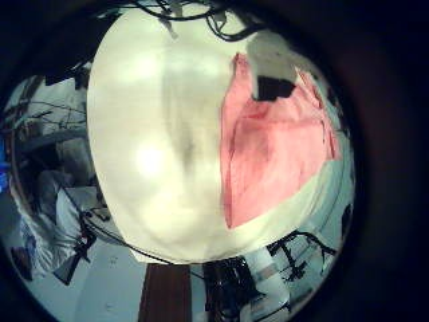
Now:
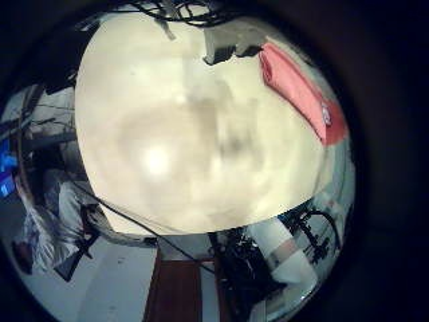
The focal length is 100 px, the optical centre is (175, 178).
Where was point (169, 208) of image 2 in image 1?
[194, 252]
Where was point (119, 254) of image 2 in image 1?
[113, 253]
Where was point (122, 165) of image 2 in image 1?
[162, 230]
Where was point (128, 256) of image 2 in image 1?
[121, 257]
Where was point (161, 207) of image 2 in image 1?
[188, 251]
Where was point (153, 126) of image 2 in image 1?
[201, 209]
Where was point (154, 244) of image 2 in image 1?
hidden
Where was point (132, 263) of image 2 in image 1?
[125, 263]
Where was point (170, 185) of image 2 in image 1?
[200, 242]
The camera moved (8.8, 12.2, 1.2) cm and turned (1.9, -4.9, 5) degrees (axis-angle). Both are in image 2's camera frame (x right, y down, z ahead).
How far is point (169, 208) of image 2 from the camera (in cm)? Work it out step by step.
In image 1: (194, 252)
Lens distortion: too large to triangulate
Depth ≈ 18.2 cm
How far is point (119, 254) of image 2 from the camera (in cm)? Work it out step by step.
In image 1: (113, 253)
Lens distortion: too large to triangulate
Depth ≈ 122.2 cm
